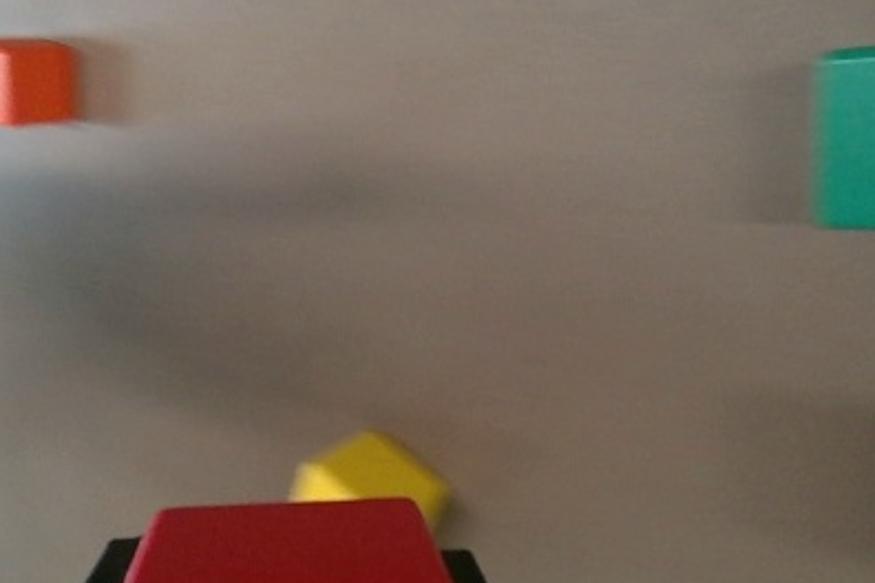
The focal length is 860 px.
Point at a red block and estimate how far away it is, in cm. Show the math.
Position in the image: (14, 78)
Edges: (17, 38), (17, 124)
Apparent size = 124 - 38 = 86 px
Physical size: about 5.2 cm
Distance = focal length * physical size / apparent size = 860 * 5.2 / 86 = 52.0 cm
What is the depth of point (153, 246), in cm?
53.3
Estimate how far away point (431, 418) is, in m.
0.414
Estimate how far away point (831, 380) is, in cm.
29.1
